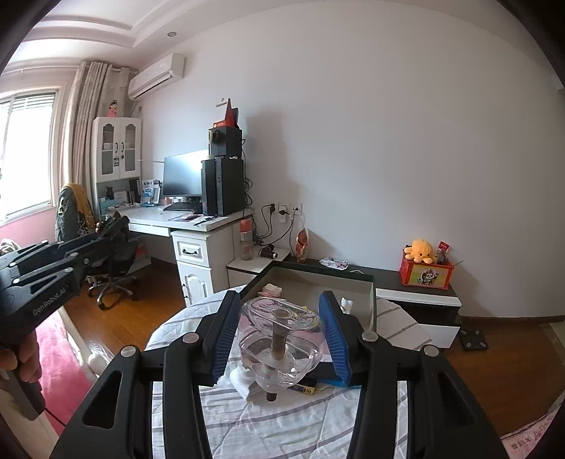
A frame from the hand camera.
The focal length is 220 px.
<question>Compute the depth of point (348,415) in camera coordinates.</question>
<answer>217 mm</answer>
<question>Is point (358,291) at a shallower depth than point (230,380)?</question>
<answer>no</answer>
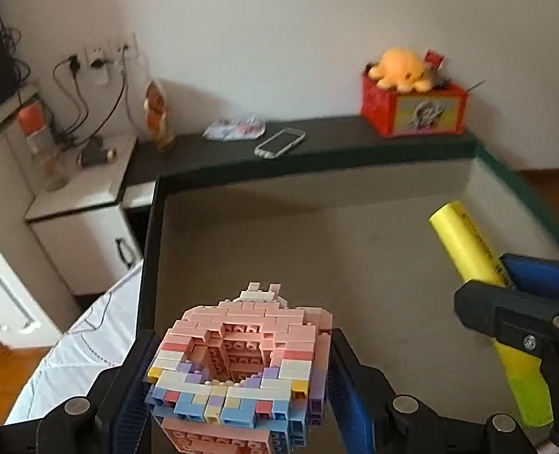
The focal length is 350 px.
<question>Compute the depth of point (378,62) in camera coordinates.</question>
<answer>1108 mm</answer>
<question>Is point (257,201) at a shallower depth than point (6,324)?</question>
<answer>yes</answer>
